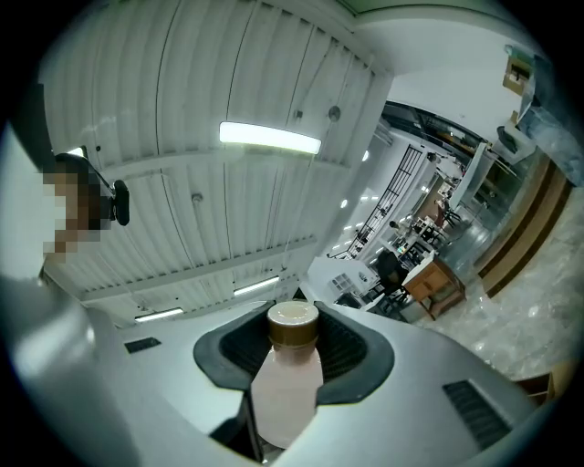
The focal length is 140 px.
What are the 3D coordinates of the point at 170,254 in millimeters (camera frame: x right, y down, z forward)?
(-1943, 300, 1711)

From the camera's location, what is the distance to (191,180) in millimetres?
1312

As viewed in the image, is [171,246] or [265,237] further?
[265,237]

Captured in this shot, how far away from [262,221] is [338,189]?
1640mm

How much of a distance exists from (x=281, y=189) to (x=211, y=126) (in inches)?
50.82

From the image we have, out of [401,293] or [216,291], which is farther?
[216,291]

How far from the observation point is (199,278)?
216.1 cm

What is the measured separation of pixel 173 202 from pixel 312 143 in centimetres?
182.8

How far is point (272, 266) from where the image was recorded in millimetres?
3541

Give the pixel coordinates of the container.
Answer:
(284,389)

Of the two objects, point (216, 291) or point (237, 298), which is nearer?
point (216, 291)

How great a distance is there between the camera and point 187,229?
1.660 metres

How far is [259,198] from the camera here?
2.012 m

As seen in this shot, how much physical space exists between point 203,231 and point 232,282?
1.756 meters

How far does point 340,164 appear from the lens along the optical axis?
2358 millimetres

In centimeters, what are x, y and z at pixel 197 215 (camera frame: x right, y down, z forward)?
(-131.2, -26.0, 163.1)

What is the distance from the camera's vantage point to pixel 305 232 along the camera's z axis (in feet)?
10.803

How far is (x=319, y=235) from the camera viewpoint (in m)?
3.444
